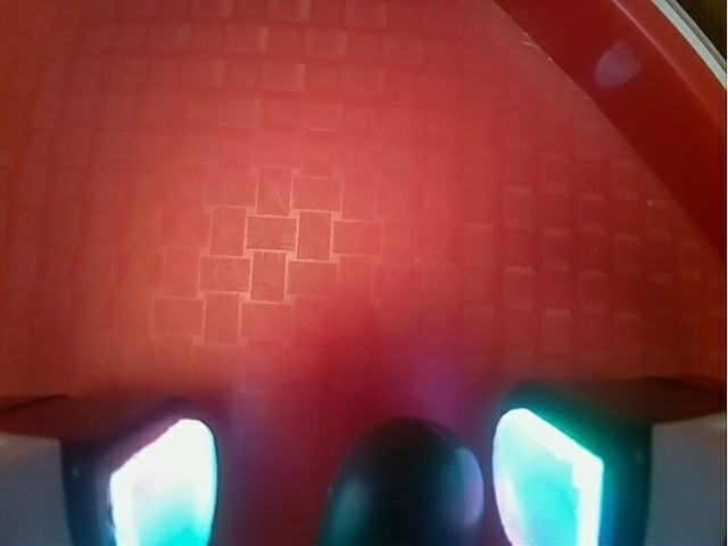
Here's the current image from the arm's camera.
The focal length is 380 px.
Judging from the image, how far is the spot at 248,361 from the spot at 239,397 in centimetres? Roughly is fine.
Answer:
1 cm.
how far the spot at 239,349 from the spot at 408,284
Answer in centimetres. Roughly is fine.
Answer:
5 cm.
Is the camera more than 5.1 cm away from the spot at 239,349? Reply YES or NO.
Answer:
YES.
